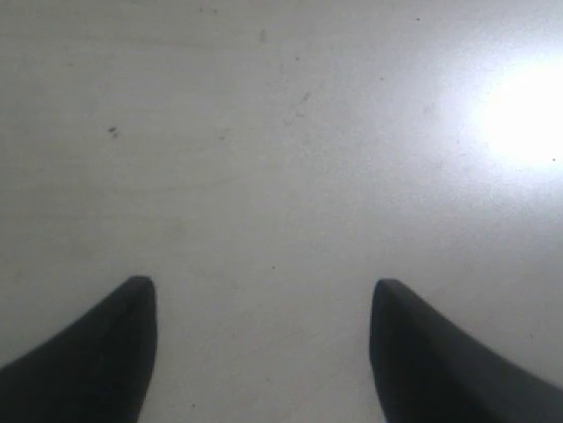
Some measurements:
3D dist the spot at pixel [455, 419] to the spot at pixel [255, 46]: 0.13 meters
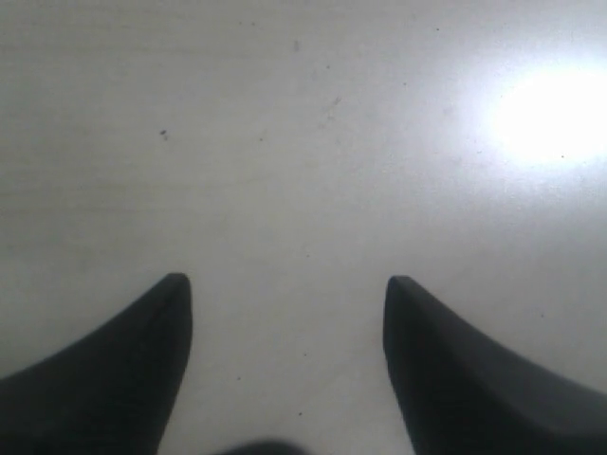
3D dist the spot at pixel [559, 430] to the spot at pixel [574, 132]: 0.34 meters
